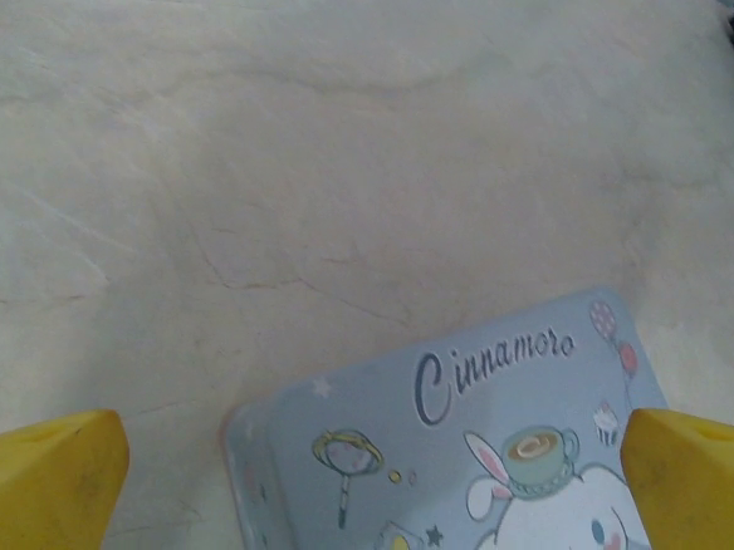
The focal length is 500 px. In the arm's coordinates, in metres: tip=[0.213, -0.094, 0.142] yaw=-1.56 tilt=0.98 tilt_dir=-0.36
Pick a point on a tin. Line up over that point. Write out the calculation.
Tin: at (503, 368)
Spot straight below the gripper: (281, 450)
Gap right in the image ≈ 0.081 m
Gap up in the image ≈ 0.029 m
Image right, in the arm's axes = (cos(yaw), sin(yaw)) = (cos(-1.56), sin(-1.56)) = (0.011, -1.000)
Image up, in the arm's axes = (-sin(yaw), cos(yaw)) = (1.000, 0.011)
Move = gap right × image right + gap up × image up = 0.081 × (0.011, -1.000) + 0.029 × (1.000, 0.011) = (0.030, -0.081) m
New position = tip + move = (0.213, -0.094) + (0.030, -0.081) = (0.243, -0.175) m
Distance to move = √(0.030² + (-0.081)²) = 0.086 m
Already lined up (within 0.02 m)? 0.086 ≥ 0.02, so no
